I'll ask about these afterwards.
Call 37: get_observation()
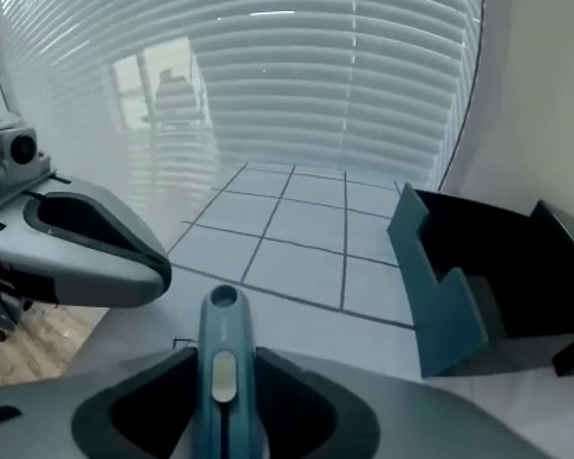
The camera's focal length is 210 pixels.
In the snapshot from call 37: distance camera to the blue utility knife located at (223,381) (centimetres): 8.0
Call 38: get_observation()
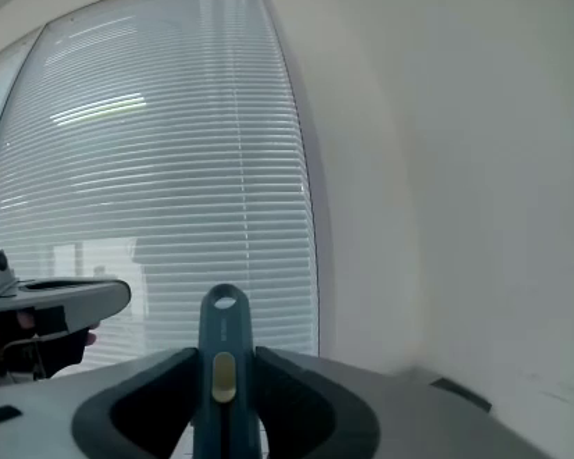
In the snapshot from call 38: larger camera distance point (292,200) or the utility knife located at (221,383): point (292,200)
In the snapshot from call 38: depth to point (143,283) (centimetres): 38.8
